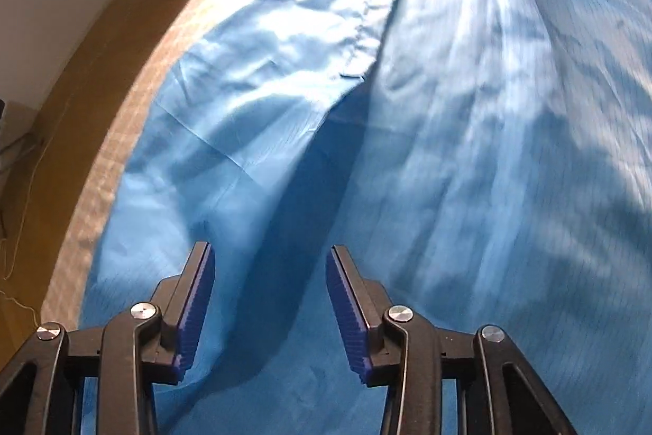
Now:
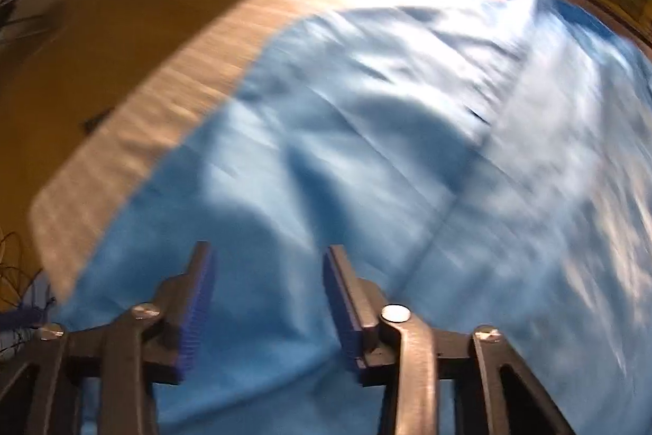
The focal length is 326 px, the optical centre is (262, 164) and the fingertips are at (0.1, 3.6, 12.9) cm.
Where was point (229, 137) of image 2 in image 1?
[119, 216]
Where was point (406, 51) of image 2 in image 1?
[271, 42]
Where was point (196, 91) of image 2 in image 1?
[117, 173]
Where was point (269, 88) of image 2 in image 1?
[149, 149]
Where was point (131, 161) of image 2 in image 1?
[86, 256]
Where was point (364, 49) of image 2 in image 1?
[231, 64]
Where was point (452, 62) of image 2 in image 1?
[321, 27]
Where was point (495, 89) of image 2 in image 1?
[372, 31]
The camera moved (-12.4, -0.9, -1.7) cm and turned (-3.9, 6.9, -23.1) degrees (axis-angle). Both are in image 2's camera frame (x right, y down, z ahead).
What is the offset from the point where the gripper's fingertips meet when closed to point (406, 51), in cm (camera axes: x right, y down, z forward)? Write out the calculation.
Match in image 1: (271, 42)
Lens distortion: too large to triangulate
Depth by eye ≈ 29.0 cm
Right of the camera ≈ 14.5 cm
Down from the camera ≈ -11.4 cm
Offset = (right, down, depth) - fingertips = (14.5, -11.4, 29.0) - (0.1, 3.6, 12.9) = (14.4, -15.0, 16.1) cm
Between the fingers? no
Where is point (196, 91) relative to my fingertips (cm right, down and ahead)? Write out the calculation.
Match in image 1: (117, 173)
Lens distortion: too large to triangulate
Depth by eye ≈ 34.0 cm
Right of the camera ≈ -7.0 cm
Down from the camera ≈ -7.8 cm
Offset = (right, down, depth) - fingertips = (-7.0, -7.8, 34.0) - (0.1, 3.6, 12.9) = (-7.1, -11.4, 21.1) cm
Between the fingers? no
